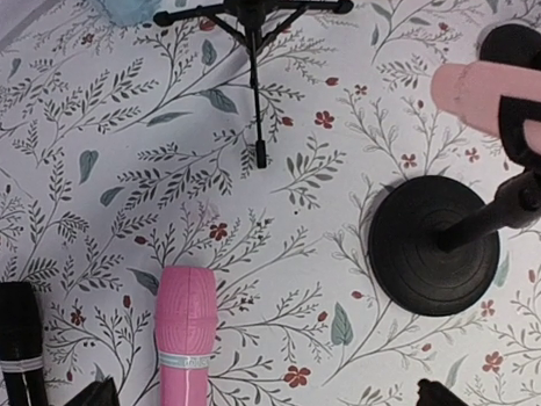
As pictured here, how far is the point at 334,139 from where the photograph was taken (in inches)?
12.69

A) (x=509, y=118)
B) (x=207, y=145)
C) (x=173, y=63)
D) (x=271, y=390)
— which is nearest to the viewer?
(x=509, y=118)

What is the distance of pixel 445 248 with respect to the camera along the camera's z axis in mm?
276

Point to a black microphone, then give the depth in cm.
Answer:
(21,352), 24.8 cm

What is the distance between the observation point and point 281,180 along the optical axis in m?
0.32

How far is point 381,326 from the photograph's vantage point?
285 millimetres

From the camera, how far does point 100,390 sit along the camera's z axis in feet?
0.28

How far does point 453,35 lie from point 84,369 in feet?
1.51

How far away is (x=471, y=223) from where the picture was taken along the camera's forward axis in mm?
229

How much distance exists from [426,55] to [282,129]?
6.42 inches

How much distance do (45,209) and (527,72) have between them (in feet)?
1.17

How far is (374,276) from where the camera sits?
293 mm

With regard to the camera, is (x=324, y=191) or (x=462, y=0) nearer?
(x=324, y=191)

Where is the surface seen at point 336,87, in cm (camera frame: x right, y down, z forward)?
(5.8, -10.1, 33.5)

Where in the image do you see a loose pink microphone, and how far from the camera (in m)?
(184,386), 0.244 m

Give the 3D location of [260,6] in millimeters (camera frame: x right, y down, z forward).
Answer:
(-7, -146, 269)

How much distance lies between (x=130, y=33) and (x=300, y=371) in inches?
13.71

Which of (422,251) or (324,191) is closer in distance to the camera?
(422,251)

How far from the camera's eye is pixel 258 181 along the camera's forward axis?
1.033ft
